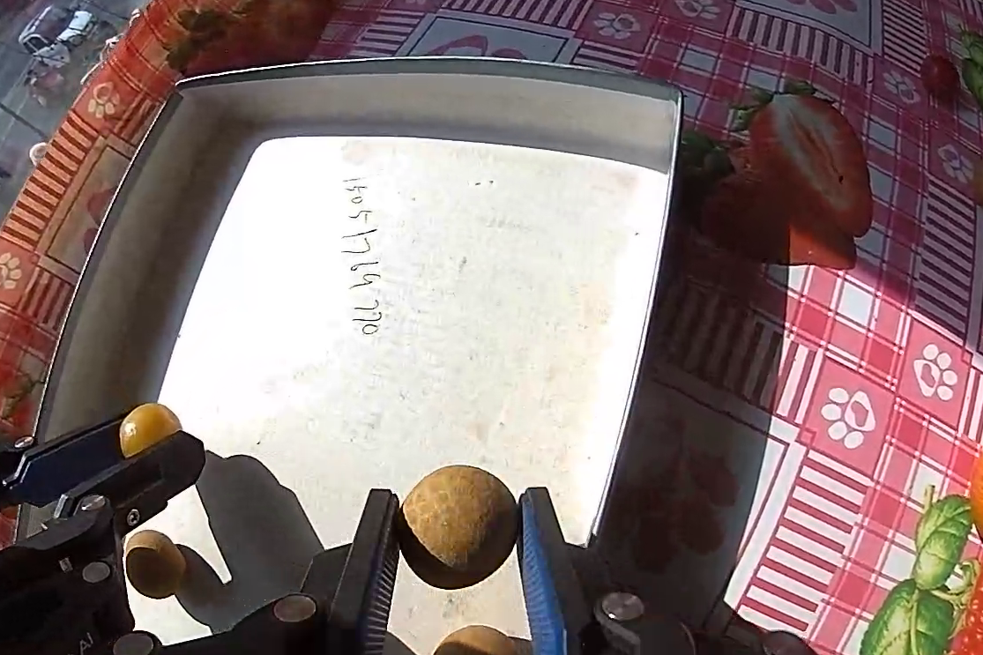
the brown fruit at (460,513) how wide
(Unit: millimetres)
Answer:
25 millimetres wide.
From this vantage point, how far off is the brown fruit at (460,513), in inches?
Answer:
Its depth is about 4.4 inches.
